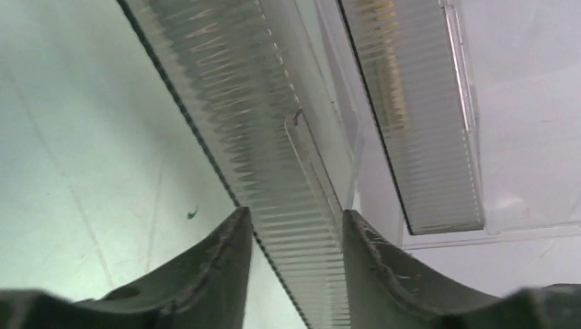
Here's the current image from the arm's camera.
How far does pixel 397,27 lie from the point of view of this shot, in mm? Number only.
=> 200
Under 190 millimetres from the camera, pixel 468,215? (Y/N)
=> N
Looking at this photo, is pixel 58,7 or pixel 442,103 farther from where the picture was taken?
=> pixel 442,103
Which has the lower depth value, pixel 476,173 or pixel 270,42?
=> pixel 270,42
